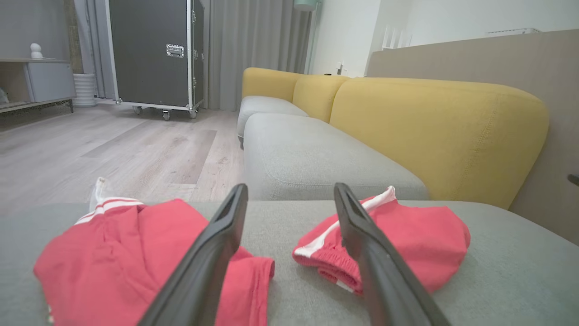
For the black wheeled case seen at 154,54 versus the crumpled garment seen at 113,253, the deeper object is the black wheeled case.
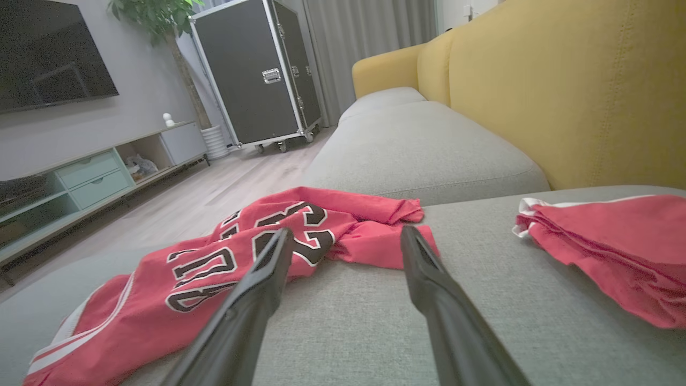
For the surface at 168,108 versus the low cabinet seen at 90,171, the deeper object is the surface at 168,108.
